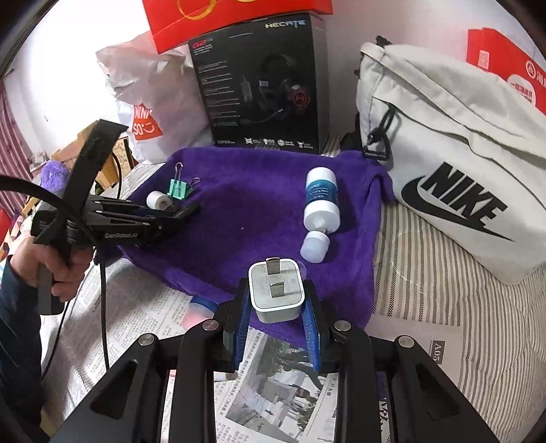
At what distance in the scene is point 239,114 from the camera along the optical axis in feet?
1.09

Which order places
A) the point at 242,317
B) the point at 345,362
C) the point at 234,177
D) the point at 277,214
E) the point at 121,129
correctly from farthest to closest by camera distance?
1. the point at 234,177
2. the point at 277,214
3. the point at 121,129
4. the point at 242,317
5. the point at 345,362

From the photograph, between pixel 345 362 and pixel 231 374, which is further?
pixel 231 374

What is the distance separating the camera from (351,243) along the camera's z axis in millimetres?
204

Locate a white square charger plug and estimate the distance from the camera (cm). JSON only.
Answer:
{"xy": [275, 289], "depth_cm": 9.7}

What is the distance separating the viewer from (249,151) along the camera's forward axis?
300 mm

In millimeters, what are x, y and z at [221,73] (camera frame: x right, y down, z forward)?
(-85, -243, 279)

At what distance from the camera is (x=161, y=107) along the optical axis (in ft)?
0.96

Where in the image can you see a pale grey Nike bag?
(462, 188)

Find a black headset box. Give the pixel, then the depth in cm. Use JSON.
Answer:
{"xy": [258, 85], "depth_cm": 28.1}

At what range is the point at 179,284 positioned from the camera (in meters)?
0.17

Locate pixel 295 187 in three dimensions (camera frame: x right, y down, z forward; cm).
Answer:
(2.9, -4.5, 27.3)

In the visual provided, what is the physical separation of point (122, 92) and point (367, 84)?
365 millimetres

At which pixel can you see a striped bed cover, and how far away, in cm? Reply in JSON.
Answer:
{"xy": [427, 272], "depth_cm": 17.0}

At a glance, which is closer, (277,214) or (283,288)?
(283,288)

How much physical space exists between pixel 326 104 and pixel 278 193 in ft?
0.65

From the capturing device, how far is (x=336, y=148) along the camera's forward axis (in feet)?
1.15

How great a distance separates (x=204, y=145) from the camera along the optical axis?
0.40m

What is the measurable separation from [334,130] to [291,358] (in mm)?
388

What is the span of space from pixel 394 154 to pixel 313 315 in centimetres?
19.4

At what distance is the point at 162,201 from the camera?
0.889 feet
